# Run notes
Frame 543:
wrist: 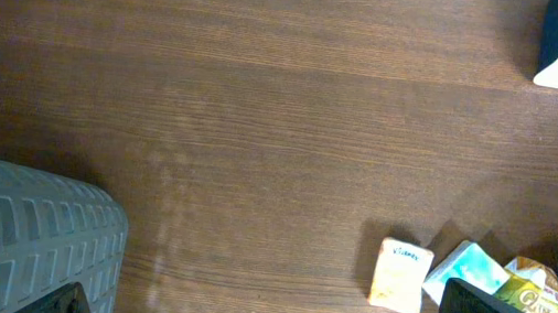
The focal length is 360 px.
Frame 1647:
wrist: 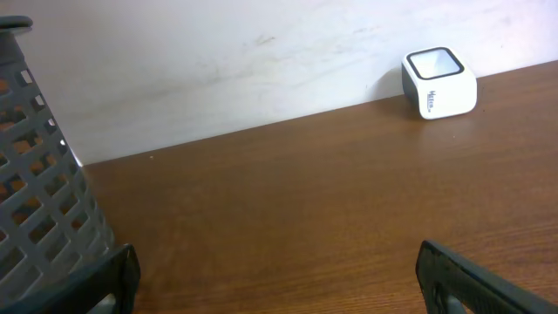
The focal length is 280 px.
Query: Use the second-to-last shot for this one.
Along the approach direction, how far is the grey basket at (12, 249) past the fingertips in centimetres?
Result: 9.3cm from the fingertips.
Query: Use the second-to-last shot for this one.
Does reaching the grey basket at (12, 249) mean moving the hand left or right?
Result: Left.
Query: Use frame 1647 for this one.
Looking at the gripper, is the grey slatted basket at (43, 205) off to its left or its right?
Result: Hmm, left.
